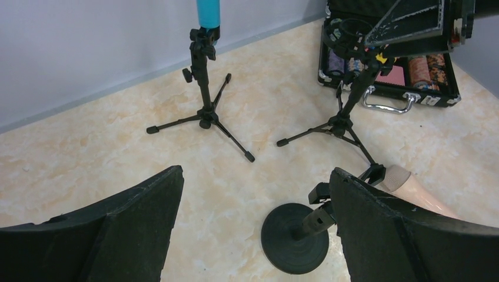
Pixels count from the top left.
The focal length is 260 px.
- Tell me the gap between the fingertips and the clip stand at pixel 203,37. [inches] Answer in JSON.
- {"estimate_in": 11.2}
